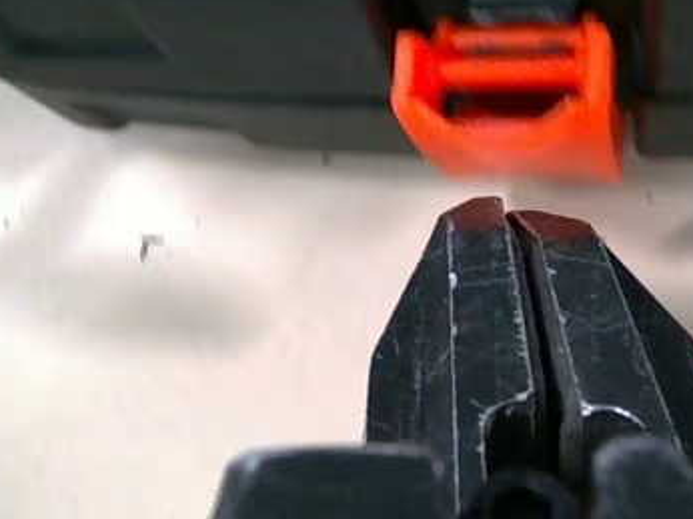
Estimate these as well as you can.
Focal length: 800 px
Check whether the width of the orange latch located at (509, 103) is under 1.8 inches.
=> Yes
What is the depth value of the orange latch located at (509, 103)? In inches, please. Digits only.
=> 4.1
